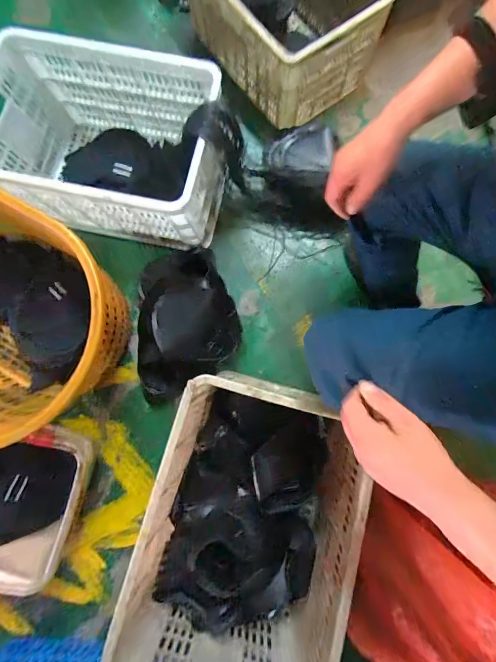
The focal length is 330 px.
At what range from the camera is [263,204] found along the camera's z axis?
888 millimetres

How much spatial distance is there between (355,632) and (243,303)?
26.21 inches

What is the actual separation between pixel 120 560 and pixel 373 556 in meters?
0.647

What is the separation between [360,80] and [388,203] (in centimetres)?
68.6

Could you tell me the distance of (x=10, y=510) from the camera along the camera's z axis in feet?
2.904

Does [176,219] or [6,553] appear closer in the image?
[176,219]

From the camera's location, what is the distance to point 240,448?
2.626ft

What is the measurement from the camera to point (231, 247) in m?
0.921

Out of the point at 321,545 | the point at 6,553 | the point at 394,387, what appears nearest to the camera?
the point at 394,387

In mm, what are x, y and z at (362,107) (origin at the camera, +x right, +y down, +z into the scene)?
(383, -748, 974)

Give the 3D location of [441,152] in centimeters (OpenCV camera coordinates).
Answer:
(28.1, -26.2, 42.8)

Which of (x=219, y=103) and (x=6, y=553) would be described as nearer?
(x=219, y=103)

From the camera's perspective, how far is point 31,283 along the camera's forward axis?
103.4 cm

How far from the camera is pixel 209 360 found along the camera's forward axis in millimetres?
884

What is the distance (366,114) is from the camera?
0.995 meters

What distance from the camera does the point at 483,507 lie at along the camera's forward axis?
0.960ft

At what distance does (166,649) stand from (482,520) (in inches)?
27.51

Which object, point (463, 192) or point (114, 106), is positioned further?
point (114, 106)

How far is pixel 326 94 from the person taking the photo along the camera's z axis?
2.897 feet

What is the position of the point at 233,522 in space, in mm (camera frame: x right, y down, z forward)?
(-26, 394, 773)

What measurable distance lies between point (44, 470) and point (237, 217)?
0.835 meters

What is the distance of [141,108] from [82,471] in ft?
2.951

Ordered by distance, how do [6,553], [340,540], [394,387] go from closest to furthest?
1. [394,387]
2. [340,540]
3. [6,553]
